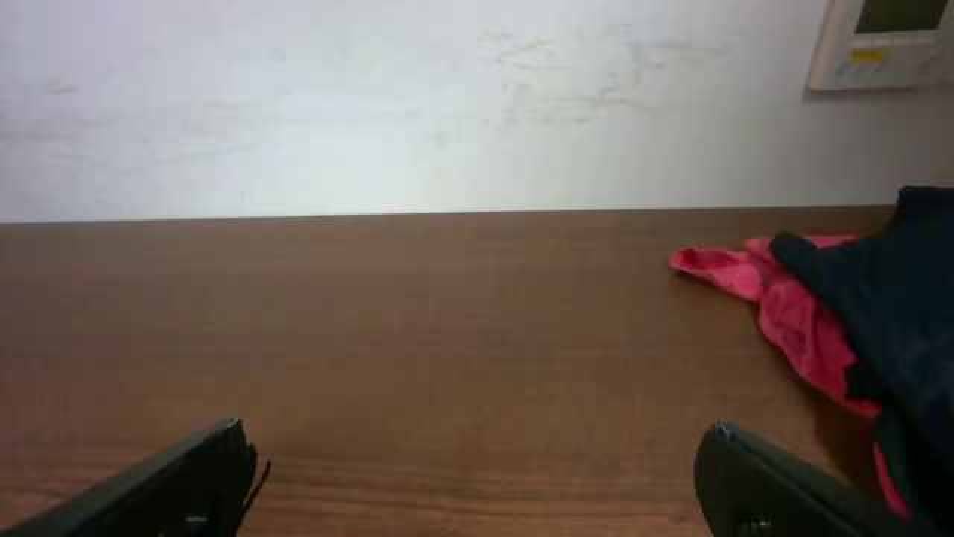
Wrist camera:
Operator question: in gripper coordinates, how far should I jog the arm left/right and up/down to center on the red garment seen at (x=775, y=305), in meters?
You'd move 0.243 m to the right and 0.118 m down.
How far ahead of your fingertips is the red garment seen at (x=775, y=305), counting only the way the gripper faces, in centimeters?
Around 27.0 cm to go.
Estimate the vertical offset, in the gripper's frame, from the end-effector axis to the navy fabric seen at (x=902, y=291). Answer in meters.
The TCP, moving up or down in the gripper's own frame to center on the navy fabric seen at (x=902, y=291), needs to go 0.078 m down.
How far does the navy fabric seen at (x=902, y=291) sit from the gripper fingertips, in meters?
Around 0.368 m, I'd say.
